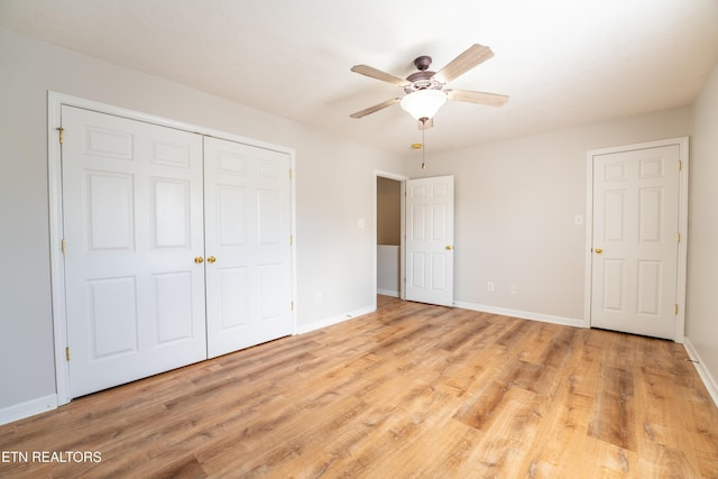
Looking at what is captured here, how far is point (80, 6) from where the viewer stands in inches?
65.6

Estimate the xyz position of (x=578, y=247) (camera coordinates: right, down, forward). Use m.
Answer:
(2.70, 0.10, 3.62)

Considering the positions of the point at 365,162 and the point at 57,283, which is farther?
the point at 365,162

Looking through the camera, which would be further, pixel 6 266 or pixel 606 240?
pixel 606 240

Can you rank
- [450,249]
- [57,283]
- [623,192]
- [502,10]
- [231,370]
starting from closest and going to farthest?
[502,10], [57,283], [231,370], [623,192], [450,249]

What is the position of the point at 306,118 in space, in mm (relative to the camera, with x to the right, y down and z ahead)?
(-584, -1356, 3301)

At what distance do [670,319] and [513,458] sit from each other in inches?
118

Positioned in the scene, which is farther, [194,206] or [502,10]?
[194,206]

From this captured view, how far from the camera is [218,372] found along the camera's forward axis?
99.1 inches

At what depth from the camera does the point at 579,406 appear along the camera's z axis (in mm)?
1977

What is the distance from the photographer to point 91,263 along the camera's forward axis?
2.16 metres

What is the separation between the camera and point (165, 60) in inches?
86.2

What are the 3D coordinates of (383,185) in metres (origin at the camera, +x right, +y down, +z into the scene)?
(0.53, -1.18, 6.48)

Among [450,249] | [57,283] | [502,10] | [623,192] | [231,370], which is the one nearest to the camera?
[502,10]

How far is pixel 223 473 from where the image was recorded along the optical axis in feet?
4.74

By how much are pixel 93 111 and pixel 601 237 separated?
5.07m

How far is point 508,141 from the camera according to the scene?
4086 mm

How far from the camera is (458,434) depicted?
1.71 meters

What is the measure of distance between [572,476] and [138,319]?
2986 mm

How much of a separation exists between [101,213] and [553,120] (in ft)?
14.7

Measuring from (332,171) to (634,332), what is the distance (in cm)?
399

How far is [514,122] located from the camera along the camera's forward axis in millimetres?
3441

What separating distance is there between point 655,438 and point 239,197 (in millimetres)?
3495
